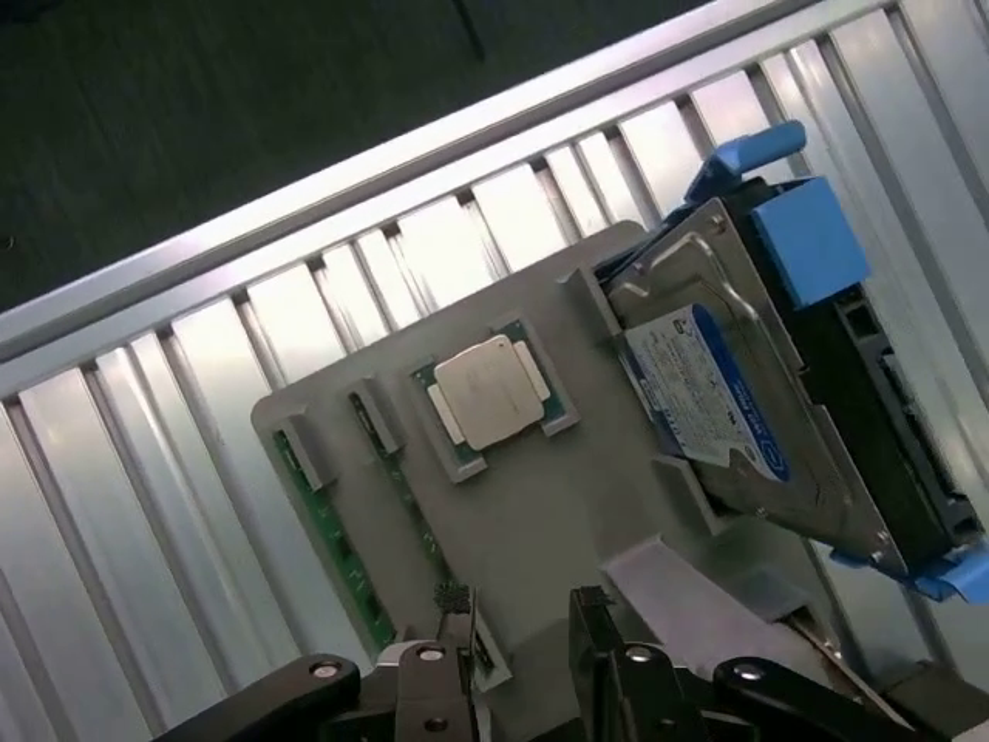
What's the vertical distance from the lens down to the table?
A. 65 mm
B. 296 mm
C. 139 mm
B
